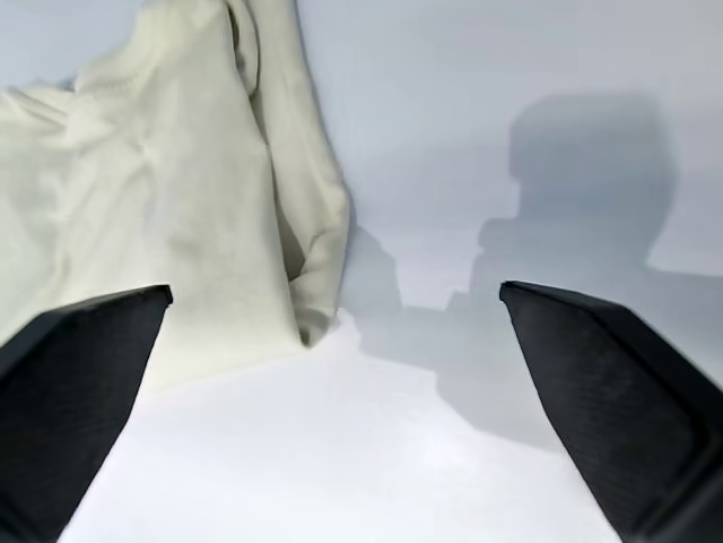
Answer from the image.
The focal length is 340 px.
[request] Tell me how far into the scene point (519, 475) sits, measured from the camera. (in meters) Round it. Leave out the unit.
[reply] 0.12
[request] Can you tell how far point (304, 434) is from the camera in meters? Round it. Leave out the unit.
[reply] 0.17
[request] Tell me the distance from the viewpoint to point (388, 273). (in meters) Round it. Leave out the unit.
[reply] 0.15
[request] Hey, which is nearer the camera, point (618, 252) or point (51, 445)?
[reply] point (51, 445)
[request] How much farther than point (69, 342) is point (525, 236) from the camera in meters? Round it. Leave out the unit.
[reply] 0.07
[request] Quick check: how far is point (618, 252) from point (304, 434) in meters? Round it. Leave out the unit.
[reply] 0.15
[request] dist point (388, 273) to point (519, 475) in meters? Round it. Leave out the unit.
[reply] 0.09
[request] Checking: how far is point (525, 236) from point (69, 342) in meters? Round it. Leave out the unit.
[reply] 0.14
